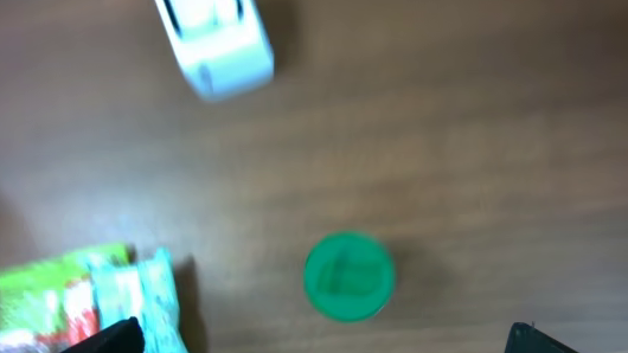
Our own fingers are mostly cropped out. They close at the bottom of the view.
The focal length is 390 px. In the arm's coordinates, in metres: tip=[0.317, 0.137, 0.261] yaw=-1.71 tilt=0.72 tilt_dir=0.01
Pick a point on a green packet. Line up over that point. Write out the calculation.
Green packet: at (31, 283)
Going straight down, the gripper lands at: (358, 322)
Offset right in the image ≈ -0.326 m
Offset up in the image ≈ 0.031 m
Image right, in the arm's axes = (cos(yaw), sin(yaw)) = (cos(-1.71), sin(-1.71)) = (-0.139, -0.990)
Image up, in the arm's axes = (-sin(yaw), cos(yaw)) = (0.990, -0.139)
Move = offset right × image right + offset up × image up = -0.326 × (-0.139, -0.990) + 0.031 × (0.990, -0.139) = (0.076, 0.318) m
Goal = tip + move = (0.317, 0.137) + (0.076, 0.318) = (0.393, 0.455) m
Length of the move = √(0.076² + 0.318²) = 0.327 m
Lined up already (within 0.02 m)? 0.327 ≥ 0.02, so no
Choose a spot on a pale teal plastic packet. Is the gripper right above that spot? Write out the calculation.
Pale teal plastic packet: at (135, 290)
Going straight down, the gripper lands at: (358, 322)
Offset right in the image ≈ -0.202 m
Offset up in the image ≈ 0.023 m
Image right, in the arm's axes = (cos(yaw), sin(yaw)) = (cos(-1.71), sin(-1.71)) = (-0.139, -0.990)
Image up, in the arm's axes = (-sin(yaw), cos(yaw)) = (0.990, -0.139)
Move = offset right × image right + offset up × image up = -0.202 × (-0.139, -0.990) + 0.023 × (0.990, -0.139) = (0.051, 0.197) m
Goal = tip + move = (0.317, 0.137) + (0.051, 0.197) = (0.368, 0.334) m
Length of the move = √(0.051² + 0.197²) = 0.203 m
Lined up (within 0.02 m)? 0.203 ≥ 0.02, so no
